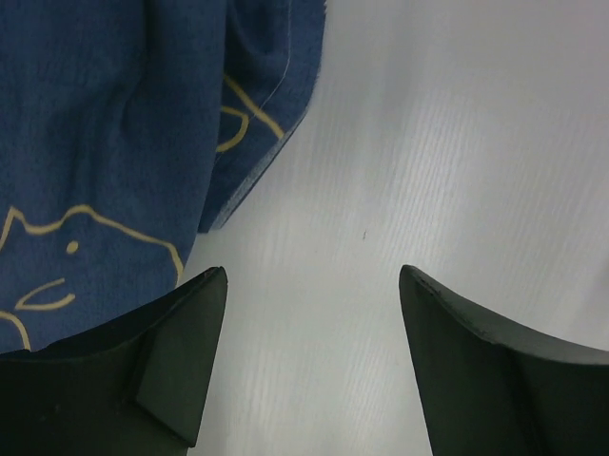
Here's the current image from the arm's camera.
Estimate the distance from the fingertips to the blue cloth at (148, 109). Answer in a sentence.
The Euclidean distance from the gripper fingertips to the blue cloth at (148, 109) is 4.2 in.

